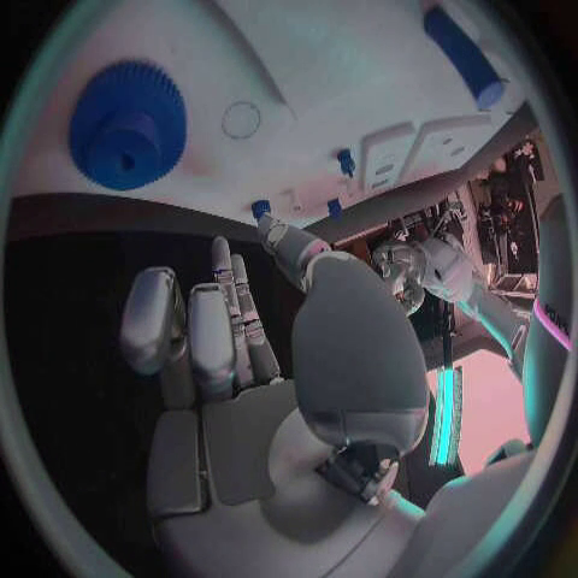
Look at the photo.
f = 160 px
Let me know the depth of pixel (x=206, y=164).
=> 98 mm
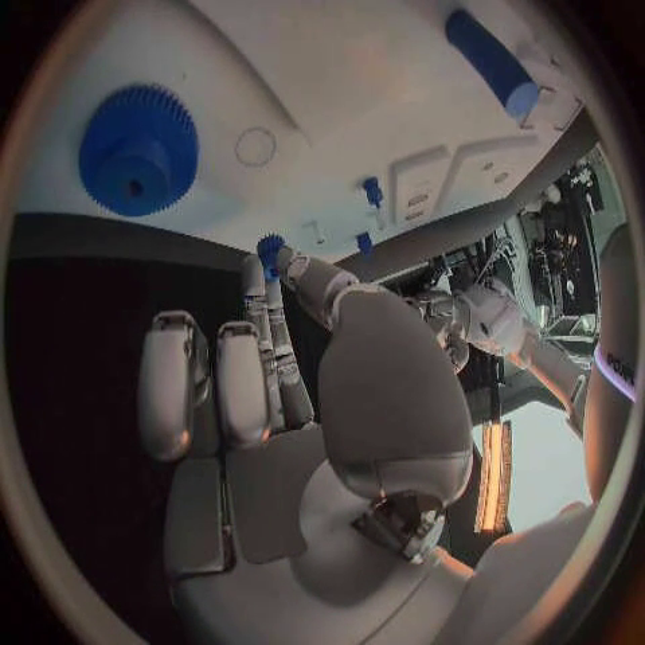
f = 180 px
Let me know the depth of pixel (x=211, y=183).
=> 93 mm
